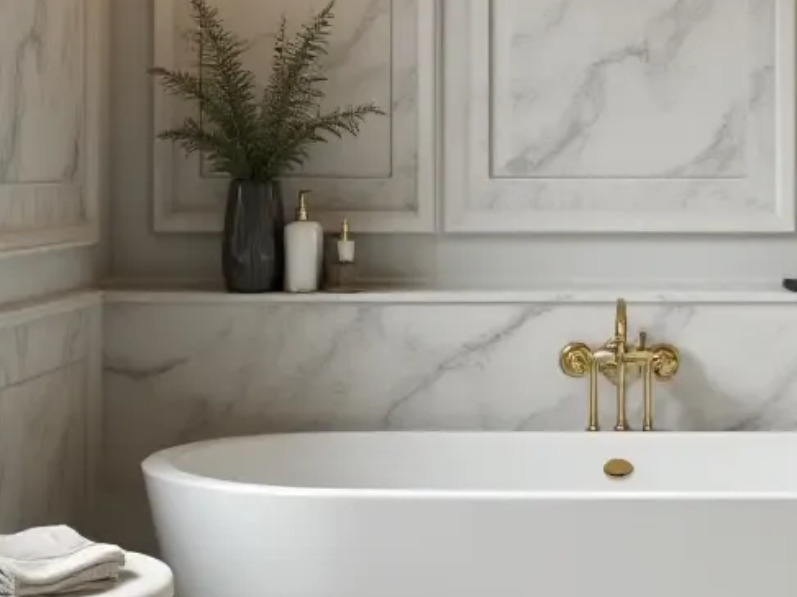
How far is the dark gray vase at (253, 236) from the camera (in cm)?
379.1
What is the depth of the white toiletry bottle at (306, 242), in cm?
379.9
